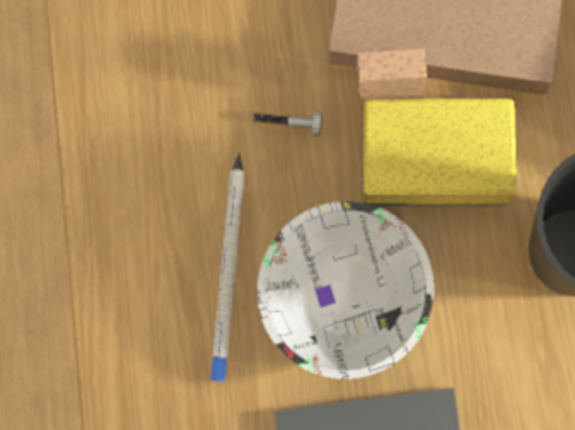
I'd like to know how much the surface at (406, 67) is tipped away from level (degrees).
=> 2
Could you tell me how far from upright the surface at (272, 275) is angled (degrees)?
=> 24
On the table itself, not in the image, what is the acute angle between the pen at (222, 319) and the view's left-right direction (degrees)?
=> 86
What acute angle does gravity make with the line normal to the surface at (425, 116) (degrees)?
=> 0
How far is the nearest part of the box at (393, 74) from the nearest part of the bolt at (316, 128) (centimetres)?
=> 2
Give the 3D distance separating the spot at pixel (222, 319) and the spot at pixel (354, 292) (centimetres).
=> 8
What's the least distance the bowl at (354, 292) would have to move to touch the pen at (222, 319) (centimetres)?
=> 3
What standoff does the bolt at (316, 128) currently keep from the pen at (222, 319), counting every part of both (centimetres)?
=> 2
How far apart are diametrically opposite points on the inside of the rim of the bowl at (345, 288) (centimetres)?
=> 9
